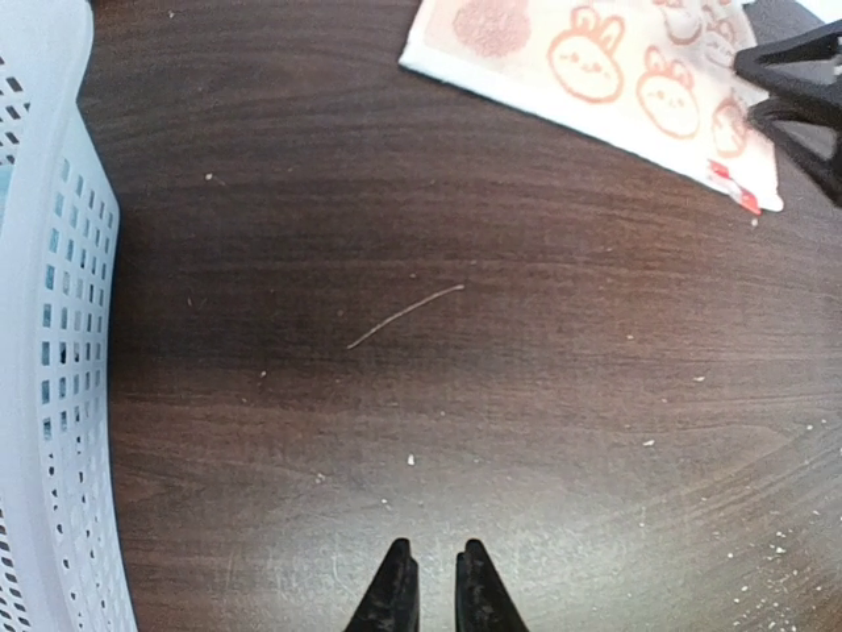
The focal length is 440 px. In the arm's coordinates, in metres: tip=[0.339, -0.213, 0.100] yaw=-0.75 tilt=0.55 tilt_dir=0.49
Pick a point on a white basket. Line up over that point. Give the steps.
White basket: at (74, 249)
Going straight down, the gripper lands at: (396, 472)
Error right in the picture ≈ -0.114 m
Error up in the picture ≈ 0.080 m
Picture right, in the arm's axes = (cos(yaw), sin(yaw)) = (cos(-0.75), sin(-0.75)) = (0.732, -0.682)
Picture up, in the arm's axes = (-sin(yaw), cos(yaw)) = (0.682, 0.732)
Move = error right · picture right + error up · picture up = -0.114 · (0.732, -0.682) + 0.080 · (0.682, 0.732) = (-0.029, 0.136) m
Target = tip + move = (0.339, -0.213) + (-0.029, 0.136) = (0.310, -0.077) m
Length of the move = √((-0.029)² + 0.136²) = 0.139 m
Lined up already (within 0.02 m)? 0.139 ≥ 0.02, so no
